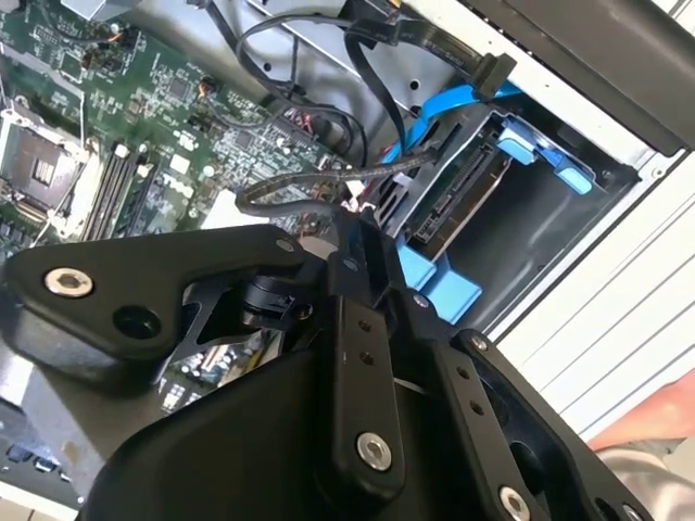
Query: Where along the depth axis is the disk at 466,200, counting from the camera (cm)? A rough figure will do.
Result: 20
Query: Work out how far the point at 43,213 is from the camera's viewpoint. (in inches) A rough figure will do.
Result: 15
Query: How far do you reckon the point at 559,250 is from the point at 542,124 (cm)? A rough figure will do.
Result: 6
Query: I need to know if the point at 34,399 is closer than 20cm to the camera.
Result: yes
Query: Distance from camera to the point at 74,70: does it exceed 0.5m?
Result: no
